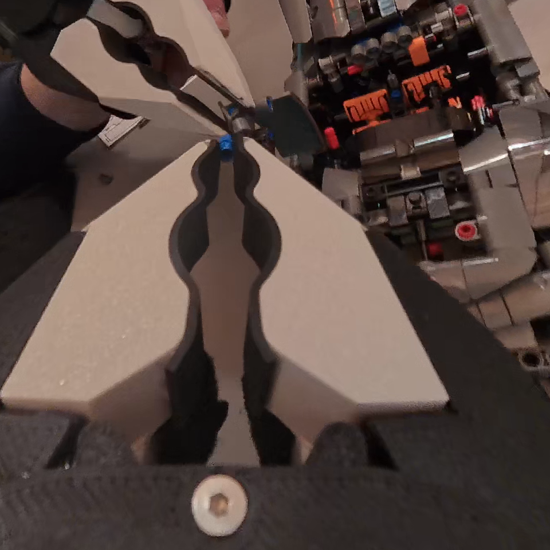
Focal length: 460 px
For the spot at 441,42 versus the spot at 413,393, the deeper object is the spot at 441,42.
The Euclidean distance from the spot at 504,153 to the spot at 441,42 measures 9.9 cm.
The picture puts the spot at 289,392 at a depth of 7.5 cm.
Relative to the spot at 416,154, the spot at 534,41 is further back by 5.9 cm.
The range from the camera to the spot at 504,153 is 17.9 cm.
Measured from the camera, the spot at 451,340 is 7.9 cm away.
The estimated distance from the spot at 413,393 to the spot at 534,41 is 28.1 cm.
